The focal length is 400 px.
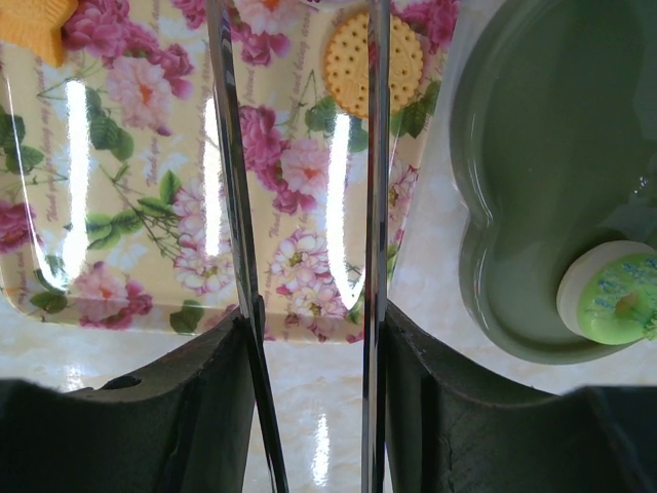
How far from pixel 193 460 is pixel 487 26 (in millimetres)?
222

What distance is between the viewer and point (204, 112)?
0.649 feet

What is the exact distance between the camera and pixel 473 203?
23.1 centimetres

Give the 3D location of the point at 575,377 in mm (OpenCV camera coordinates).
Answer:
(193, 100, 312)

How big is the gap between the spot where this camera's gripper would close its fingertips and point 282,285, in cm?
10.0

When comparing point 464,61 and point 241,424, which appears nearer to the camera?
point 241,424

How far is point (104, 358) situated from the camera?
0.852 feet

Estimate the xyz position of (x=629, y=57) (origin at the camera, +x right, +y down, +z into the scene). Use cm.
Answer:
(15.8, -10.1, 20.9)

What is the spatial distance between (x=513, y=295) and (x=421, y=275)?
0.063 metres

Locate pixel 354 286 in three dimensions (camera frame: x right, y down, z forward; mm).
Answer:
(16, 23, 252)

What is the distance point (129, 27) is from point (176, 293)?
141mm

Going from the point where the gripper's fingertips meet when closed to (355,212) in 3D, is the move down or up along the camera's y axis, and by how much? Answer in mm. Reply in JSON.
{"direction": "up", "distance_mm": 42}

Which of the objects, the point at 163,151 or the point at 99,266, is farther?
the point at 99,266

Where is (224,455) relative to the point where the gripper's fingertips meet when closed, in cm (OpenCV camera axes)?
(-1.8, 2.4, -6.4)

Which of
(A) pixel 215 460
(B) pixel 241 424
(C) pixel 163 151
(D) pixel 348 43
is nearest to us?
(A) pixel 215 460

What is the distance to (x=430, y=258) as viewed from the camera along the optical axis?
0.253m

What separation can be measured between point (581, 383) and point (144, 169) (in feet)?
1.140

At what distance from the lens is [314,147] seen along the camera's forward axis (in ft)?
0.695

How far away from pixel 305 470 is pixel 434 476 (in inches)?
11.64

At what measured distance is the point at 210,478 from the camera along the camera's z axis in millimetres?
76

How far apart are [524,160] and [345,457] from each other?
0.258m

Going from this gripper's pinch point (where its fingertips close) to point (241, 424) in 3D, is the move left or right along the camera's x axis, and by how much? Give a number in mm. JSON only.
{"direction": "left", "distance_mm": 19}

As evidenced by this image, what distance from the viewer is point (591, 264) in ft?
0.799

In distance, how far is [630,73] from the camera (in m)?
0.213

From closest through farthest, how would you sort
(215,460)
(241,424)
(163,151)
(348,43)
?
(215,460), (241,424), (348,43), (163,151)

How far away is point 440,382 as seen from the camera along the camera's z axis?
7.3 cm

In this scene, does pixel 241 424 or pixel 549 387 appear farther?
pixel 549 387
